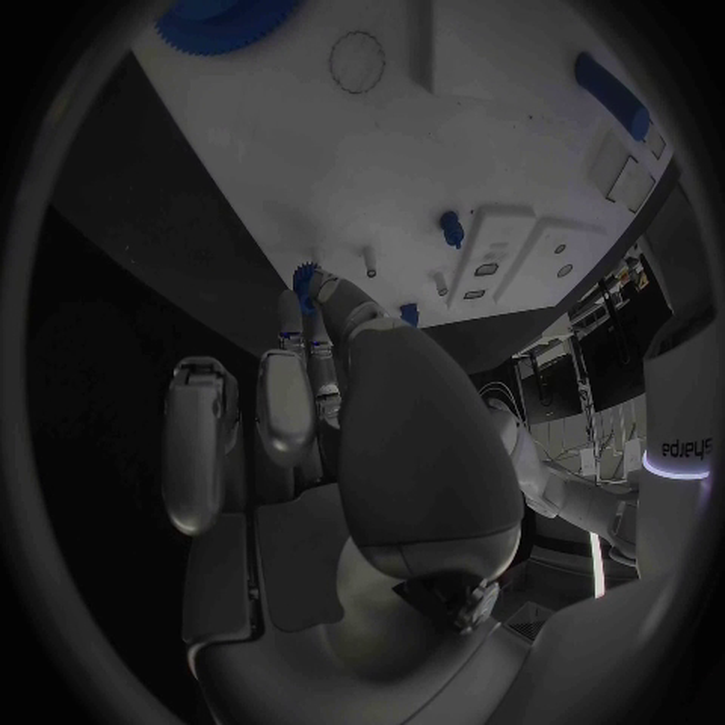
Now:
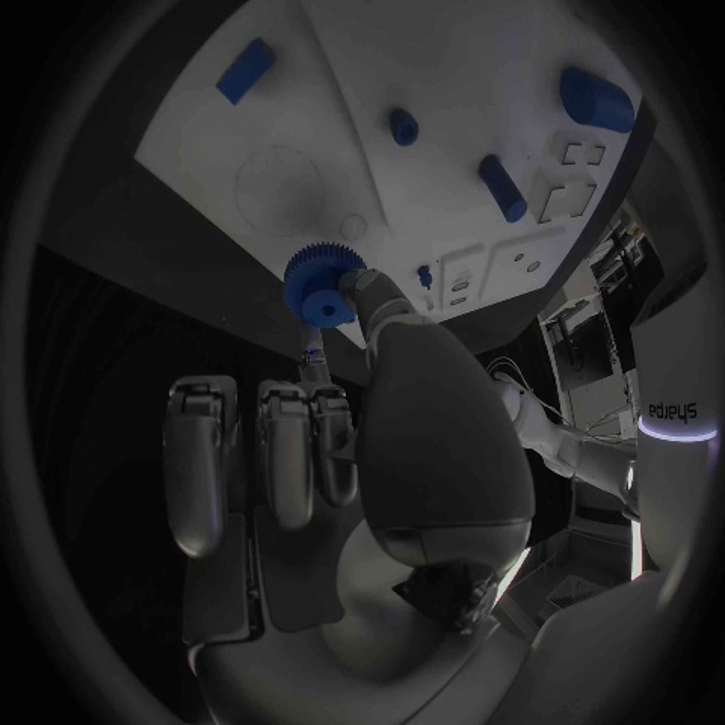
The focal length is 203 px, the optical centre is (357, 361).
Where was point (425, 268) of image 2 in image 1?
[452, 215]
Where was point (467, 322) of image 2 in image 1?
[466, 333]
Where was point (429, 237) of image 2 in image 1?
[477, 157]
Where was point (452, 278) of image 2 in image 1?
[482, 251]
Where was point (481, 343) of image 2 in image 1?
[467, 364]
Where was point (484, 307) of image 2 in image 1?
[491, 315]
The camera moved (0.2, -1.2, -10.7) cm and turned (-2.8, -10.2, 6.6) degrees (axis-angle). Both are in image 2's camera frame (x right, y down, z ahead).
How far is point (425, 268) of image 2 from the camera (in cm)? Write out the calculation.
Same point in image 1: (452, 215)
Lens distortion: too large to triangulate
Depth ≈ 20.7 cm
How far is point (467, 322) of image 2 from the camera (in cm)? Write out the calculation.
Same point in image 1: (466, 333)
Lens distortion: too large to triangulate
Depth ≈ 38.1 cm
